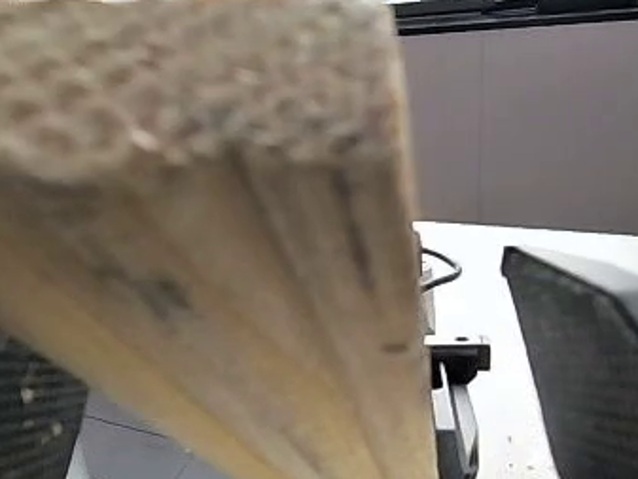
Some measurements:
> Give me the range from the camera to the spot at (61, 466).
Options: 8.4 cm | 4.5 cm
8.4 cm
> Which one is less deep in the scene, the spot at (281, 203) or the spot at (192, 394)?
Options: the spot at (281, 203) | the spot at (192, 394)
the spot at (281, 203)
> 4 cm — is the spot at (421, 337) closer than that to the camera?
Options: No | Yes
No
